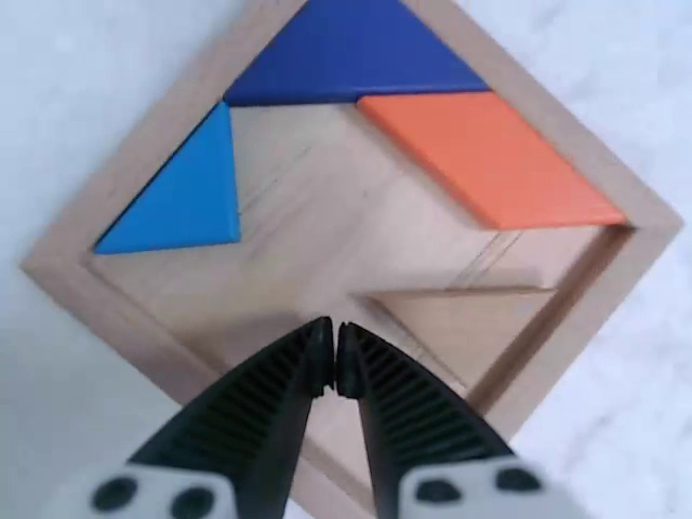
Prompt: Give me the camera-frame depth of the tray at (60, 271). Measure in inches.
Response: Approximately 4.6 in.

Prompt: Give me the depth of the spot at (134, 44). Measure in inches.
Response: Approximately 4.8 in.

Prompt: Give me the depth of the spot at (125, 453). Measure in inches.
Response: Approximately 4.8 in.

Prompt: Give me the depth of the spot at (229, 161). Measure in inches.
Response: Approximately 4.7 in.

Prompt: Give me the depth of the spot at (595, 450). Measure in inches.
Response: Approximately 5.2 in.

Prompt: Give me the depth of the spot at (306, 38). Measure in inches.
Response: Approximately 4.6 in.

